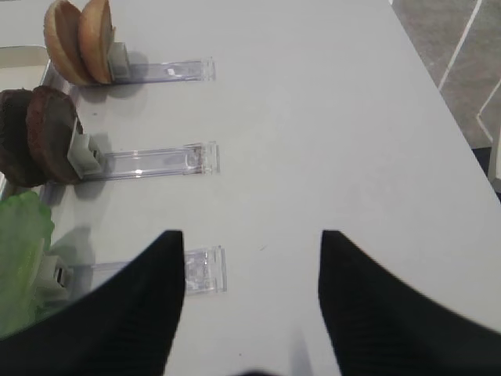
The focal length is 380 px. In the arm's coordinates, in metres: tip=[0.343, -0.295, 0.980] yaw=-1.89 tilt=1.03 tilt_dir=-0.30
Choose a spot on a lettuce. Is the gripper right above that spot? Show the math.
Lettuce: pixel (20, 251)
Going straight down, the gripper lands: below the picture
Error right in the picture ≈ -0.161 m
Error up in the picture ≈ 0.065 m
Picture right, in the arm's axes = (cos(yaw), sin(yaw)) = (cos(-1.89), sin(-1.89)) = (-0.314, -0.949)
Picture up, in the arm's axes = (-sin(yaw), cos(yaw)) = (0.949, -0.314)
Move = error right · picture right + error up · picture up = -0.161 · (-0.314, -0.949) + 0.065 · (0.949, -0.314) = (0.112, 0.132) m
Target = tip + move = (0.343, -0.295) + (0.112, 0.132) = (0.455, -0.163) m
Distance to move = √(0.112² + 0.132²) = 0.173 m
Lined up (within 0.02 m)? 0.173 ≥ 0.02, so no
